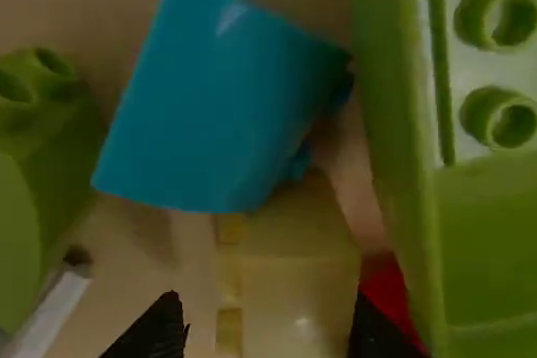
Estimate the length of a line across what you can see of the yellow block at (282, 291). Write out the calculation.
True size ≈ 2.2 cm
Edges: (226, 293), (356, 289)
Size in the image = √((356 - 226)² + (293 - 289)²) = 130 px
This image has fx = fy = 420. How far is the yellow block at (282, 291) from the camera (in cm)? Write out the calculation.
Depth = focal length · true size / size in the image = 420 · 2.2 / 130 = 7.1 cm
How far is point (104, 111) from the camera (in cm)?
8.9
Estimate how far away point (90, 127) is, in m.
0.083
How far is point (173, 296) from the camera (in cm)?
8.7
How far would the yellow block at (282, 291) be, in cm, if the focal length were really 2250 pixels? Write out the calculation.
Depth = focal length · true size / size in the image = 2250 · 2.2 / 130 = 38.1 cm
